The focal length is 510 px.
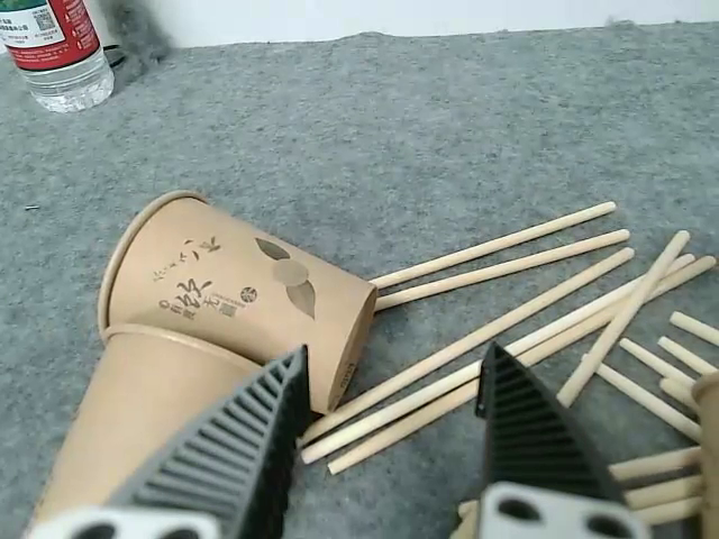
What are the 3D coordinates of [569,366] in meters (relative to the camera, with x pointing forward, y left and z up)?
(0.204, -0.084, -0.038)

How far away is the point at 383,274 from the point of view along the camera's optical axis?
0.808 feet

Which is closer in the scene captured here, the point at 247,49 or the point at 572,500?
the point at 572,500

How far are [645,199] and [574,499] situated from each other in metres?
0.23

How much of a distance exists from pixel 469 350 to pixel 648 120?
0.19 meters

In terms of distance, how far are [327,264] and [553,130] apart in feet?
0.61

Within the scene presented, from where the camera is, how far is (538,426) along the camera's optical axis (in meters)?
0.10

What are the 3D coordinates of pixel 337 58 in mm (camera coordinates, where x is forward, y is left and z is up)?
(387, 16, 162)

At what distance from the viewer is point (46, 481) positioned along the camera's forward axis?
0.656 feet

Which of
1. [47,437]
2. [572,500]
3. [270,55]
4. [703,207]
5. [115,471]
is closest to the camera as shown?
[572,500]

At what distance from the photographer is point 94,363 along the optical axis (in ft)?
0.77

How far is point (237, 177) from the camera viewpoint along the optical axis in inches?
12.20

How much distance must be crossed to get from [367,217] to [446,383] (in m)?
0.11

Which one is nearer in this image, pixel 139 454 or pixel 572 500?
pixel 572 500

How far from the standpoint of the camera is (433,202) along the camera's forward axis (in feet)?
0.90

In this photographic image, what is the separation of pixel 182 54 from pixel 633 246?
0.37 metres

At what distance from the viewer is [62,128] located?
0.37m

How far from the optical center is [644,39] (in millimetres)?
353

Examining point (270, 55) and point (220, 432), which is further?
point (270, 55)

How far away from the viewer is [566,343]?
0.21 metres

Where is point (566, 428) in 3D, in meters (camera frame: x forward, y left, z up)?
(0.094, -0.038, -0.029)

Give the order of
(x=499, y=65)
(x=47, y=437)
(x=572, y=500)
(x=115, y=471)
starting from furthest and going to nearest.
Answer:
(x=499, y=65), (x=47, y=437), (x=115, y=471), (x=572, y=500)

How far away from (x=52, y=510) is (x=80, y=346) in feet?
0.38
